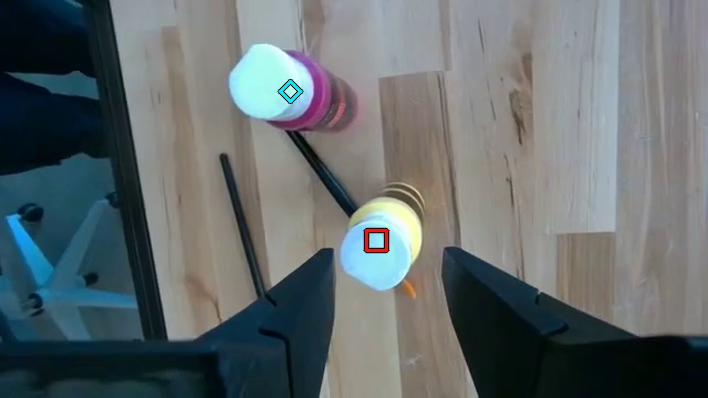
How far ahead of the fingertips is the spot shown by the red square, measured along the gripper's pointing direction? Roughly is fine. 2 centimeters ahead.
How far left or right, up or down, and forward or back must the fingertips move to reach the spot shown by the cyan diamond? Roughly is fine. You'd move 4 centimeters to the left, 5 centimeters up and 4 centimeters forward.
